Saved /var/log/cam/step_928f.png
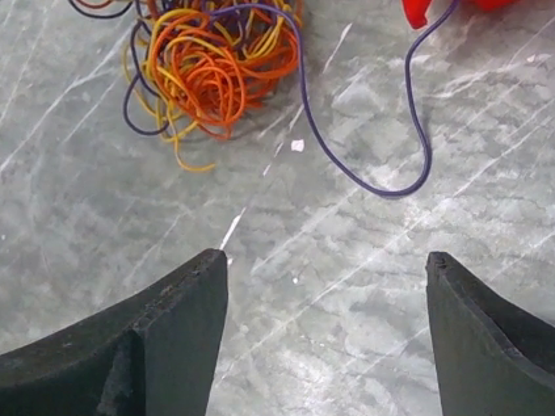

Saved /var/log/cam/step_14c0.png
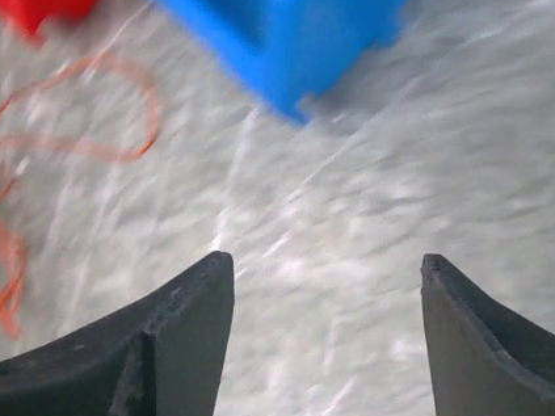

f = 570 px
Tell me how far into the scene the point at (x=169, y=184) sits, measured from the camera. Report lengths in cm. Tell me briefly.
Looks like 33.2 cm.
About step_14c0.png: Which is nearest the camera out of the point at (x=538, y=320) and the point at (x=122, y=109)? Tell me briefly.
The point at (x=538, y=320), it seems.
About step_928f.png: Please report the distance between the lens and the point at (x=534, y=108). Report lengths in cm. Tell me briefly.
It's 20.2 cm away.
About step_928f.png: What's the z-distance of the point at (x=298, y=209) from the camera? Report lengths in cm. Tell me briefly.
The depth is 25.1 cm.
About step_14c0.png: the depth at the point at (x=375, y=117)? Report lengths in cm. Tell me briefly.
Around 29.3 cm.
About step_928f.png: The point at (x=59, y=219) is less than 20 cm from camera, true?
No
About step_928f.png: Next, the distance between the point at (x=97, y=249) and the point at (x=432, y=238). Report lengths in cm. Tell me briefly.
Roughly 18.5 cm.
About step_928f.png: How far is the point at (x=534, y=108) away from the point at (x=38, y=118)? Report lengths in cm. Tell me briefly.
I'd say 29.8 cm.
